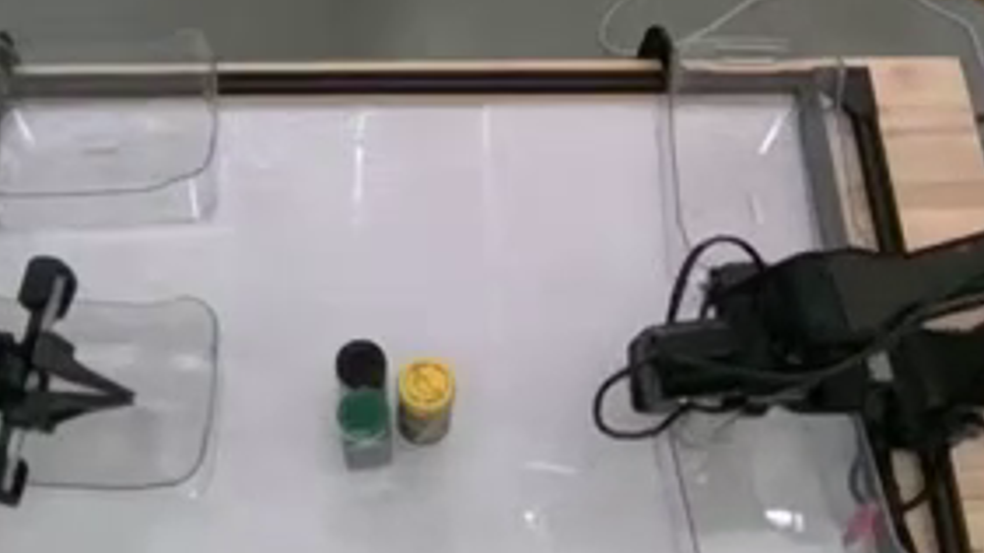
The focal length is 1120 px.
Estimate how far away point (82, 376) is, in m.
0.853
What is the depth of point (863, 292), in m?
0.700
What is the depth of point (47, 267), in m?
0.859
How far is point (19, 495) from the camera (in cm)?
86.5
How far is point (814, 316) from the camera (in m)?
0.702
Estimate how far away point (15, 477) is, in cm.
87.0
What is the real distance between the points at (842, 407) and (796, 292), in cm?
20.5
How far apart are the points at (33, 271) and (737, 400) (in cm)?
55.2
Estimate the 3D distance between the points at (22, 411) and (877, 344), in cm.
59.7
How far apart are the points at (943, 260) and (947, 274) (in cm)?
0.9
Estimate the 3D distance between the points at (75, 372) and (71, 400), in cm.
2.1
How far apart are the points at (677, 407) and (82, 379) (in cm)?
46.1
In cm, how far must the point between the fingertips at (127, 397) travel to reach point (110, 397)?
1.4
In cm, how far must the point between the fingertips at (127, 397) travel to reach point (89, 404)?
2.9
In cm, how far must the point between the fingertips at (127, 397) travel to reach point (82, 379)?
3.7
